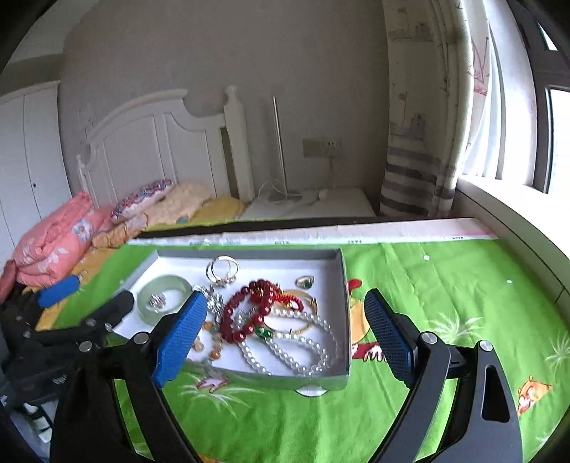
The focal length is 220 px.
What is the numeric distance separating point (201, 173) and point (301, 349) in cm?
108.2

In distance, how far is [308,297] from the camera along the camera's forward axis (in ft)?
0.77

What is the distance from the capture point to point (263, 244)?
0.36 m

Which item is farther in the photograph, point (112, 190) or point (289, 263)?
point (112, 190)

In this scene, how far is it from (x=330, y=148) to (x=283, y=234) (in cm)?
73.2

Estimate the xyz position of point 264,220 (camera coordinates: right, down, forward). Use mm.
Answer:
(-44, -30, 442)

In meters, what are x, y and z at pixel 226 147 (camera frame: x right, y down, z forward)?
(-0.295, -0.432, 0.993)

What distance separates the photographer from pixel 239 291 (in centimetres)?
26.3

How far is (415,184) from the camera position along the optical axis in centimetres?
63.1

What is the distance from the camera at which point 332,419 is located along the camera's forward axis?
0.397 feet

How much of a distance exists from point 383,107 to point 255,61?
24.69 inches

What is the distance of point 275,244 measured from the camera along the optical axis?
358mm

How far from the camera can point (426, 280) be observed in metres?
0.24

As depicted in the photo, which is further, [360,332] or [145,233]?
[145,233]

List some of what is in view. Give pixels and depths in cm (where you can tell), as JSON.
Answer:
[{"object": "green cloth", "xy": [445, 285], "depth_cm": 22.1}, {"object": "pearl strand", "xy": [303, 347]}, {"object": "shallow grey tray", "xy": [343, 310]}, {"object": "red bead bracelet", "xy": [255, 306]}, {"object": "pale green jade bangle", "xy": [164, 297]}]

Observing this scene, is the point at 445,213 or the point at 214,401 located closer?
the point at 214,401

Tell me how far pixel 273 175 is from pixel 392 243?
2.713 feet

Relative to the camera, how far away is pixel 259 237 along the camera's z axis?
383mm
